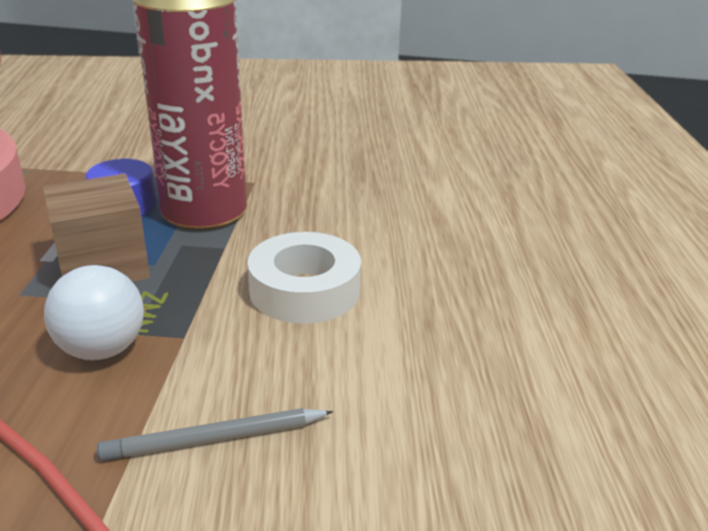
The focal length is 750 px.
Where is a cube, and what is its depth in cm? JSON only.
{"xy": [97, 226], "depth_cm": 37.7}
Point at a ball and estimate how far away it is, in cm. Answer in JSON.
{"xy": [94, 312], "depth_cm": 32.2}
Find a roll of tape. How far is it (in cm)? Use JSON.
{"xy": [304, 292], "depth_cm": 36.5}
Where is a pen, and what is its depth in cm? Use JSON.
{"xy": [206, 433], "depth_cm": 30.1}
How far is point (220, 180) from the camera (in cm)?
43.3
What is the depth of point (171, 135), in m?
0.414
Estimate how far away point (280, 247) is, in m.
0.400
